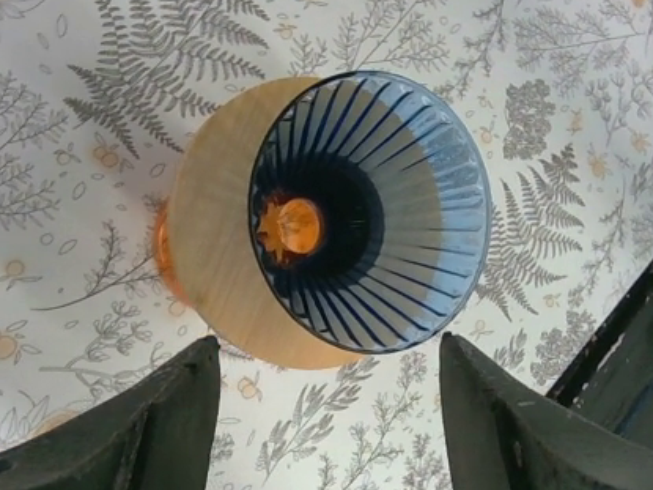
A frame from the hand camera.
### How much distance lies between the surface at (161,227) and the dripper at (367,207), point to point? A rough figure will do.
152 millimeters

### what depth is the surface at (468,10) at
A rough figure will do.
468 millimeters

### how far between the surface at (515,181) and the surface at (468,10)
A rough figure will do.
135 millimeters

